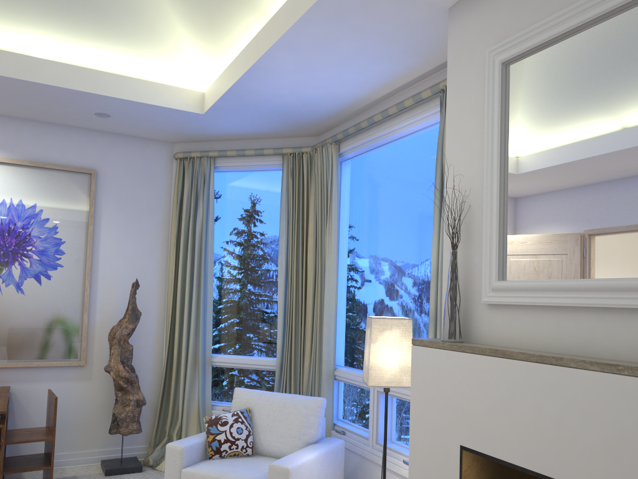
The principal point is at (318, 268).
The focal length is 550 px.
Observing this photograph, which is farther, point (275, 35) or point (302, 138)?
point (302, 138)

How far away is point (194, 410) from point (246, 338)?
67 cm

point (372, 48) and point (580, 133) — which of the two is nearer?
point (580, 133)

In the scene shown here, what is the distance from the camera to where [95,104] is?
3609 millimetres

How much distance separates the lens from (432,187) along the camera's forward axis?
305 cm

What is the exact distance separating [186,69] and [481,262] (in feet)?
8.48

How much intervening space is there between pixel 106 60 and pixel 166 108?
46cm

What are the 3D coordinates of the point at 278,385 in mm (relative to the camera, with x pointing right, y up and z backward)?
(-295, -856, -4056)

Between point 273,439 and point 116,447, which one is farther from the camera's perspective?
point 116,447

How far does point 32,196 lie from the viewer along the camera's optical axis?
3.97m

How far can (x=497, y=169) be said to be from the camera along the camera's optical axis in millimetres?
1953

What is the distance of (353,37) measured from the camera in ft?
8.43

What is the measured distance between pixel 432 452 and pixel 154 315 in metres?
2.87

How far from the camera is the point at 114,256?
4.22m

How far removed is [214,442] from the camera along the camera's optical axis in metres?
3.15

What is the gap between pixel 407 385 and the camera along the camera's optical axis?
2.52 m

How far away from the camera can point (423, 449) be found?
83.6 inches

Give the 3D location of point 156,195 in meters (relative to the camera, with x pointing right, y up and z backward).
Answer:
(-1.29, 0.58, -4.38)

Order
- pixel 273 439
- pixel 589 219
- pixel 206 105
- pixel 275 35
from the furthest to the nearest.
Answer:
pixel 206 105
pixel 273 439
pixel 275 35
pixel 589 219

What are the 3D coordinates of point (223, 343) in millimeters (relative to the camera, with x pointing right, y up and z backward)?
(-745, -586, -4323)

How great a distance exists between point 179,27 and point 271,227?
1530mm

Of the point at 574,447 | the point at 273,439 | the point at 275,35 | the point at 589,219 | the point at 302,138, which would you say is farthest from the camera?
the point at 302,138

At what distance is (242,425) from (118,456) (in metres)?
1.52
